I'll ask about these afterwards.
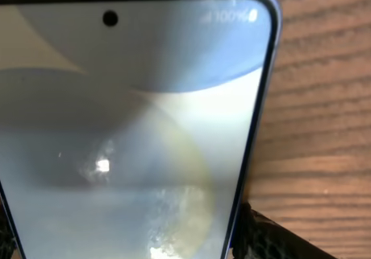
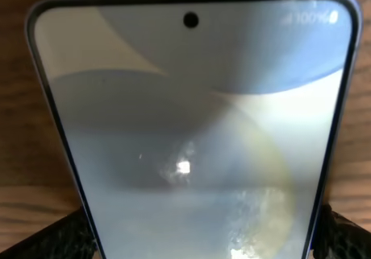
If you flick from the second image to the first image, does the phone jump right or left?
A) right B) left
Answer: B
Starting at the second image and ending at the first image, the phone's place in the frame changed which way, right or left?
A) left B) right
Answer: A
